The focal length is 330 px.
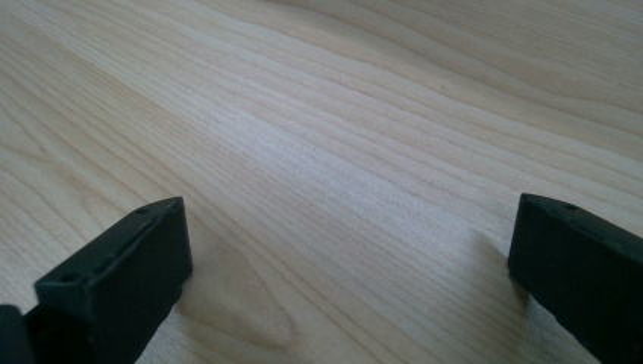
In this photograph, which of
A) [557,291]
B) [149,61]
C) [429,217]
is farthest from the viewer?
[149,61]

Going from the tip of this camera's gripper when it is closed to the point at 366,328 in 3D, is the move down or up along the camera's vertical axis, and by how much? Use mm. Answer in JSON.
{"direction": "down", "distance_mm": 34}

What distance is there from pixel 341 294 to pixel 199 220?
50mm

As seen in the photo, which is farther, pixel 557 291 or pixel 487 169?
pixel 487 169

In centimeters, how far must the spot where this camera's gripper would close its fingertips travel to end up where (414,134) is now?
3.5

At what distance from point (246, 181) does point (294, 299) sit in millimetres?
41

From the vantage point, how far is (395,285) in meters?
0.10

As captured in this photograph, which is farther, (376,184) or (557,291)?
(376,184)

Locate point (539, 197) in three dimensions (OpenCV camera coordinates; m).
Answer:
(0.053, 0.004, 0.079)

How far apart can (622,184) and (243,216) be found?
12.7 cm

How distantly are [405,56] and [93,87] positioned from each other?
12.5 cm

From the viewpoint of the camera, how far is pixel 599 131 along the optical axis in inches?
4.72

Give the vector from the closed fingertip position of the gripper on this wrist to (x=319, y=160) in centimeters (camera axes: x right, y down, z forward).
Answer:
(-0.9, -1.4, 0.1)

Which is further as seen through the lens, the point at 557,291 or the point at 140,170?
the point at 140,170

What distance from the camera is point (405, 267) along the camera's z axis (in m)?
0.10

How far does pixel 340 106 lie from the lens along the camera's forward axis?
0.407ft

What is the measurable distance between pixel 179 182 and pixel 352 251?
61 mm

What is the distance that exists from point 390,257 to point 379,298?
0.041ft

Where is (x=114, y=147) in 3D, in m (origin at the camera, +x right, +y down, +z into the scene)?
(-0.073, -0.012, 0.115)

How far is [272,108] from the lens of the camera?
0.406 feet

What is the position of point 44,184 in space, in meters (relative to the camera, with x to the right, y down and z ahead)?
(-0.092, 0.001, 0.109)

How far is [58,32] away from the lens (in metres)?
0.14

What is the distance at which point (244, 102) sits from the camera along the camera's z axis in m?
0.12

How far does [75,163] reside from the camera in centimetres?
11.2

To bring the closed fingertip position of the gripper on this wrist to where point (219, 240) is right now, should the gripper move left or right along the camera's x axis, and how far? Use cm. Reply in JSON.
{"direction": "left", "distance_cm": 4.0}

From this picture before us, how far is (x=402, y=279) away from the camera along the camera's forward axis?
0.10 meters

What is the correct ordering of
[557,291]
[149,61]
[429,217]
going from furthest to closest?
[149,61]
[429,217]
[557,291]
